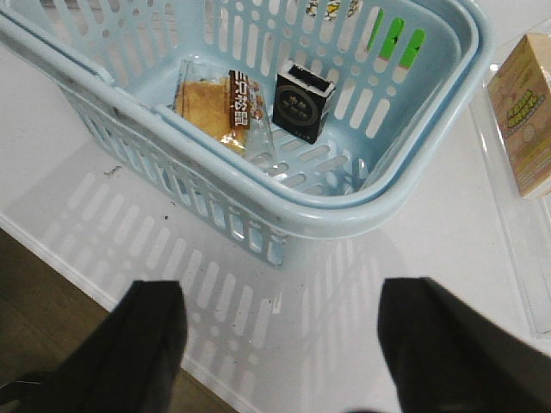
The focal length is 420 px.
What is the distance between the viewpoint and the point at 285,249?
31.7cm

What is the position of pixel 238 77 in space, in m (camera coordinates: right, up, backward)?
(-0.032, 0.111, -0.396)

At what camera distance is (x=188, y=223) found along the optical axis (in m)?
0.40

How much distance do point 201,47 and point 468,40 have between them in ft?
0.98

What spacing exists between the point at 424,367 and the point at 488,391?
0.037ft

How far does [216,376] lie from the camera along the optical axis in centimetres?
34.5

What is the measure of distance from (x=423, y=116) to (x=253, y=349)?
0.23m

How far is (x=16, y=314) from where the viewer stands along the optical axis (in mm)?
1132

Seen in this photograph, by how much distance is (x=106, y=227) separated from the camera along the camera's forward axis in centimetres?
39.6

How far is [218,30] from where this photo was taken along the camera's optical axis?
461mm

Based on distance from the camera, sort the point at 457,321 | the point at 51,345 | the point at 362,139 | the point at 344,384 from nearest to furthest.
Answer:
the point at 457,321, the point at 344,384, the point at 362,139, the point at 51,345

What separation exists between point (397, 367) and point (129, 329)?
6.0 cm

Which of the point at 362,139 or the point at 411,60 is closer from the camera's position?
the point at 411,60

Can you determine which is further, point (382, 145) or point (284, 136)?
point (284, 136)

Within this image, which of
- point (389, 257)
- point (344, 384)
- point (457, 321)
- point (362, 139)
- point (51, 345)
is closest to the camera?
point (457, 321)

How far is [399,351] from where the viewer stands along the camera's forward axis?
95mm

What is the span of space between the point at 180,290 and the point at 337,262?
0.31m

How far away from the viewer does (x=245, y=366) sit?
1.150ft

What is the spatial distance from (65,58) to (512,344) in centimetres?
26.2

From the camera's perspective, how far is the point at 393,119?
397 mm

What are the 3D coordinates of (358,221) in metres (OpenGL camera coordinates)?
(0.043, -0.013, -0.213)

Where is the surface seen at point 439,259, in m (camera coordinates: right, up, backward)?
(0.160, -0.060, -0.410)

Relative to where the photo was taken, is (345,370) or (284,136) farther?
(284,136)
